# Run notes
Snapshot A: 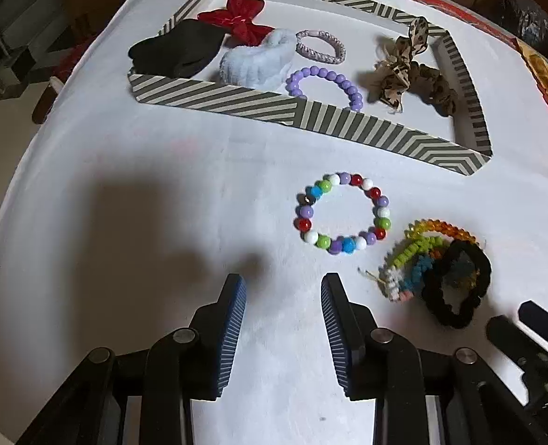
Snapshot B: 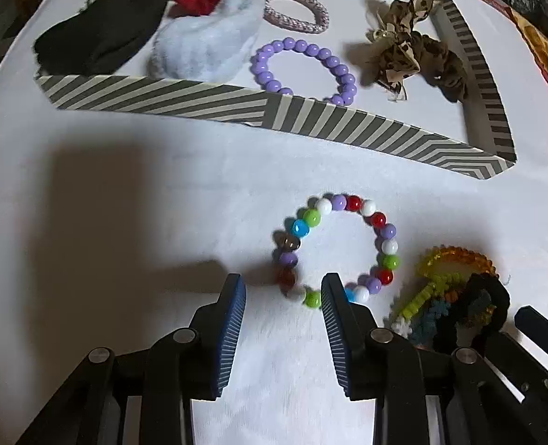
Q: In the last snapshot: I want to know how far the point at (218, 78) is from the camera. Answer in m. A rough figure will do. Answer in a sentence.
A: It's about 0.15 m away.
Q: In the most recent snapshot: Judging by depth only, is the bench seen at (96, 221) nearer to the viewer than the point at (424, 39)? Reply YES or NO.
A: YES
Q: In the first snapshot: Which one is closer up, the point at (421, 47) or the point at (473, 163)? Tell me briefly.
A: The point at (473, 163).
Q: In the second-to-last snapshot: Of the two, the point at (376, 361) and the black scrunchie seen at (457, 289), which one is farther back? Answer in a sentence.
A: The black scrunchie seen at (457, 289) is the farther one.
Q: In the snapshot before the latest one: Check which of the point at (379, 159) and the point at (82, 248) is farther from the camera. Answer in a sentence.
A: The point at (379, 159), it's more distant.
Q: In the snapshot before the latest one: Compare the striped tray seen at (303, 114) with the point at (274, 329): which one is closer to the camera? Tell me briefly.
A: The point at (274, 329), by the look of it.
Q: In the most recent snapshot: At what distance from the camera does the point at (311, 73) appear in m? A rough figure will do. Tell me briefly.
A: Looks like 0.18 m.
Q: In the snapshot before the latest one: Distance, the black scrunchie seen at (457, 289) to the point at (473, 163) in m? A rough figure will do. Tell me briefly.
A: Straight line: 0.11 m.
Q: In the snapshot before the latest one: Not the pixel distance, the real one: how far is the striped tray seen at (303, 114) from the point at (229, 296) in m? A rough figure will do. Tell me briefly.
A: Looks like 0.16 m.
